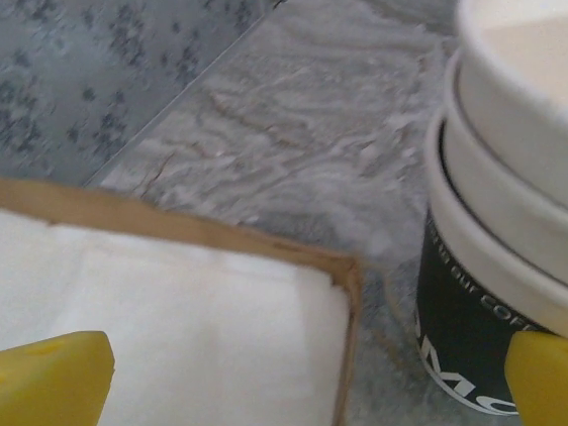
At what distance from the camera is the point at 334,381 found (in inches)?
5.81

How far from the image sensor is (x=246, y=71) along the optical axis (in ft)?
1.10

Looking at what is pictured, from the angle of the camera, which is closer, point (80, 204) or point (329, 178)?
point (80, 204)

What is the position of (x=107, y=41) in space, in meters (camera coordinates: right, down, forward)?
(-0.138, -0.134, 0.312)

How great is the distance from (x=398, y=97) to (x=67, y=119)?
9.81 inches

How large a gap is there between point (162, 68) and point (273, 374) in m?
0.32

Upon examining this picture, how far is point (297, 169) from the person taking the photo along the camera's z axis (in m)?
0.25

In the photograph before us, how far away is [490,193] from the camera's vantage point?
0.244 feet

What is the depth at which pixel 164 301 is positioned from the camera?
0.17m

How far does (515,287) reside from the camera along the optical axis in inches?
3.16

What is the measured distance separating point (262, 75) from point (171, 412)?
0.27 metres

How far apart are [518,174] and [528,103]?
0.046 ft

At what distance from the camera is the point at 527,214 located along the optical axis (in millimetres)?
68

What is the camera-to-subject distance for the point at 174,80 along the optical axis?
0.39 metres

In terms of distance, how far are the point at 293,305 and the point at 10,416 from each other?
10.6cm

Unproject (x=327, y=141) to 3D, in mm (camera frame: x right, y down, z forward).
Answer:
(30, -48, 267)

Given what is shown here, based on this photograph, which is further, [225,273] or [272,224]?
[272,224]

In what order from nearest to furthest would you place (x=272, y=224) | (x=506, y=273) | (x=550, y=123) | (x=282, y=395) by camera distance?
(x=550, y=123), (x=506, y=273), (x=282, y=395), (x=272, y=224)

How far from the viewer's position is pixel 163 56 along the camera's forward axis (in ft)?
1.21

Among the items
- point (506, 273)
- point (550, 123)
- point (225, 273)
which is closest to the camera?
point (550, 123)

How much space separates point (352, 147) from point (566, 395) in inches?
8.10

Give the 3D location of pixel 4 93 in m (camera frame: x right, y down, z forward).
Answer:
(-0.177, -0.076, 0.255)

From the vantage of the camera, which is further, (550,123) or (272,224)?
(272,224)
